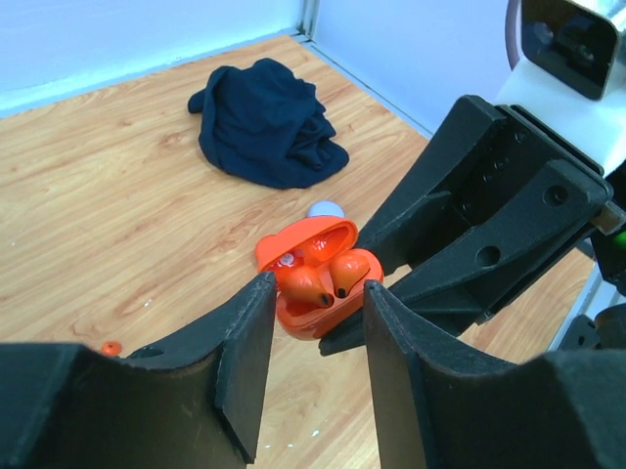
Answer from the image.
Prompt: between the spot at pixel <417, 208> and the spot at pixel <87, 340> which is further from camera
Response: the spot at pixel <87, 340>

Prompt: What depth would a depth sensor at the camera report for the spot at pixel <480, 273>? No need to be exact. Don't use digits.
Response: fifteen centimetres

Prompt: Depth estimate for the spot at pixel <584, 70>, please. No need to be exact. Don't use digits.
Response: fourteen centimetres

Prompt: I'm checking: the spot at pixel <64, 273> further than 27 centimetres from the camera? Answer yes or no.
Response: yes

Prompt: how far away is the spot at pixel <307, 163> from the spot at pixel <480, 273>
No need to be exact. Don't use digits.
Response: forty-two centimetres

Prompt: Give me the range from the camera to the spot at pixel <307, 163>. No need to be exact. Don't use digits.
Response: fifty-four centimetres

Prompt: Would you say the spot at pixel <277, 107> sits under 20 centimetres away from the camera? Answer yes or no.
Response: no

